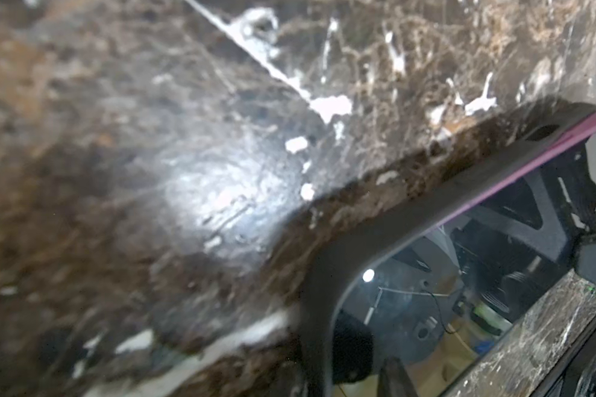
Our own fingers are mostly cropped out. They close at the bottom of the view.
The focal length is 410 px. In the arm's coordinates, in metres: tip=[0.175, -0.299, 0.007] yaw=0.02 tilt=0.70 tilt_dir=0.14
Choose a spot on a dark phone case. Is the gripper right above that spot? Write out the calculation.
Dark phone case: pixel (354, 252)
Going straight down, the gripper lands at: (335, 387)
Gap right in the image ≈ 0.008 m
Gap up in the image ≈ 0.031 m
Image right, in the arm's axes = (cos(yaw), sin(yaw)) = (cos(0.02), sin(0.02)) = (1.000, 0.020)
Image up, in the arm's axes = (-sin(yaw), cos(yaw)) = (-0.020, 1.000)
Move = gap right × image right + gap up × image up = 0.008 × (1.000, 0.020) + 0.031 × (-0.020, 1.000) = (0.007, 0.031) m
New position = tip + move = (0.175, -0.299) + (0.007, 0.031) = (0.182, -0.268) m
Length of the move = √(0.007² + 0.031²) = 0.032 m
Lined up (within 0.02 m)? 0.032 ≥ 0.02, so no
